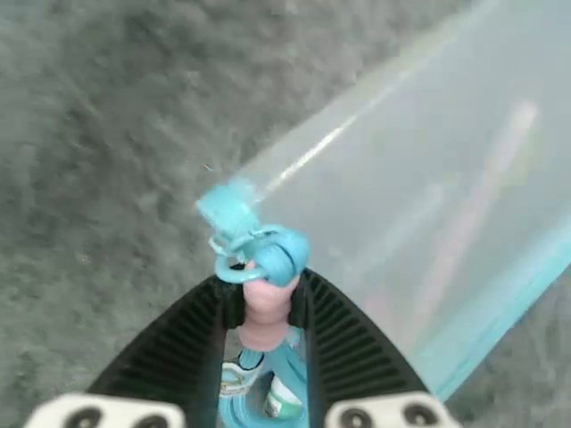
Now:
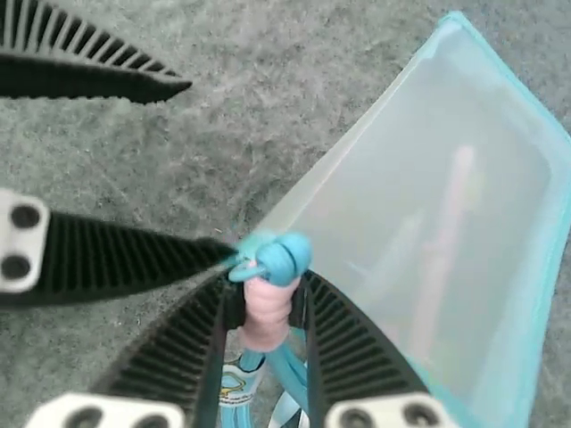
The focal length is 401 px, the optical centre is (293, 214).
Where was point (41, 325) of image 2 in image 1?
[1, 253]
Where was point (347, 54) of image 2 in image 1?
out of view
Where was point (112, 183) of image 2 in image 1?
[80, 93]
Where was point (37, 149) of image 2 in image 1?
out of view
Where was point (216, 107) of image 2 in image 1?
[218, 3]
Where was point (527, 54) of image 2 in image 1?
out of view
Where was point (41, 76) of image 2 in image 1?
out of view
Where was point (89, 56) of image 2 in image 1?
out of view
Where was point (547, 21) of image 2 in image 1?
out of view
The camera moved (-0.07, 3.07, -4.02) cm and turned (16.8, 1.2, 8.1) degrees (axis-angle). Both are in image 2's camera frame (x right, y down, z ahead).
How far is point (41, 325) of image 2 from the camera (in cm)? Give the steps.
Match in image 1: (1, 253)
Lens distortion: small
Corrected for the turn = (1, 253) rotated by (-16.8, -1.2, -8.1) degrees = (-22, 428)
Shift in y = 428 - 325 = 103 px
Pixels from centre = 428 - 214 = 214 px
Depth = (focal length * move down - pixels from centre * move ahead) / shift = (401 * 3.07 - 214 * (-4.02)) / 103 = (1231.07 - (-860.28)) / 103 = 2091.35 / 103 = 20.3 cm
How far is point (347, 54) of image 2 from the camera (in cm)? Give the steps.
Match in image 1: out of view, so can't triangulate
Depth by eye ≈ 25.8 cm
